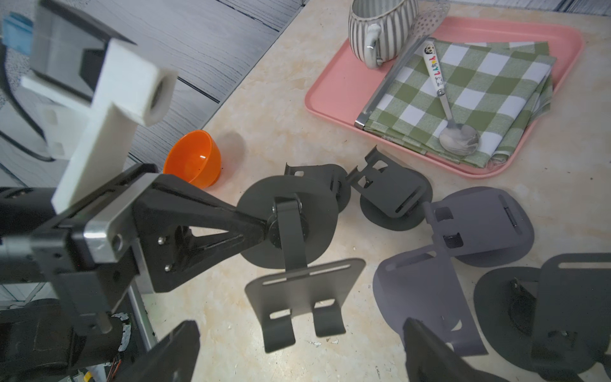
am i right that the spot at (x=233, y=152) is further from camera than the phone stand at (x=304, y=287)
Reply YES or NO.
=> YES.
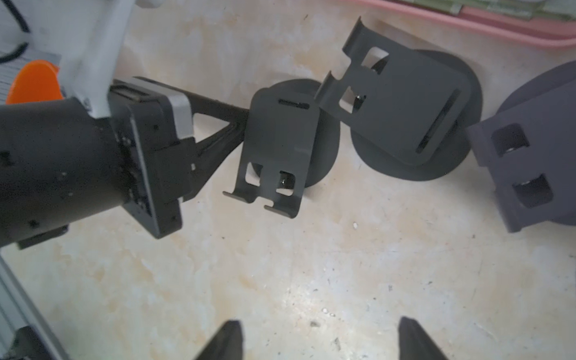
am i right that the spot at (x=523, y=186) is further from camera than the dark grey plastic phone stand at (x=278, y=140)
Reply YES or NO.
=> NO.
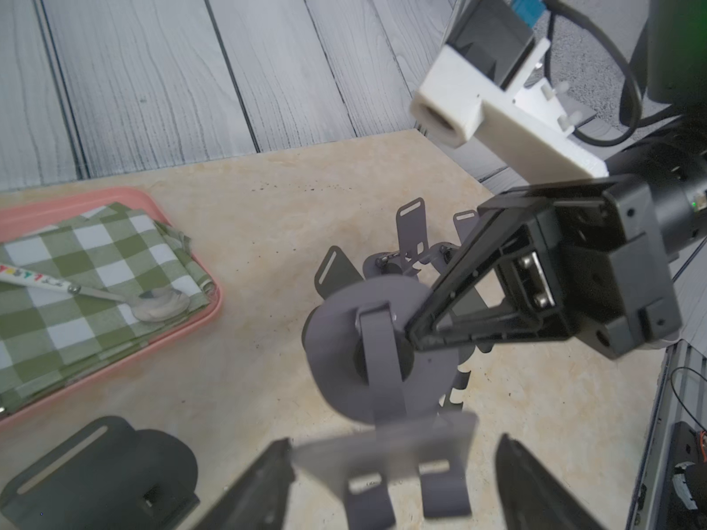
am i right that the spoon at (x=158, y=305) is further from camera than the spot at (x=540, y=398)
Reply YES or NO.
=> NO.
